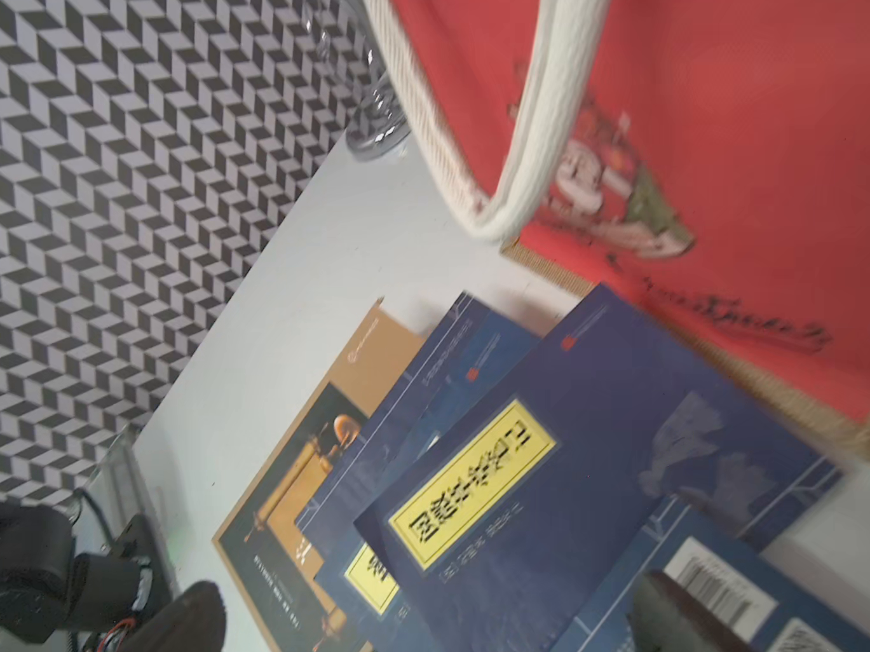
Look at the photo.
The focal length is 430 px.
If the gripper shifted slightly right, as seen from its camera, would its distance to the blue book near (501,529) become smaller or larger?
Smaller.
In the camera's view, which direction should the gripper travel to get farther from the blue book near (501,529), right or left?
Left.
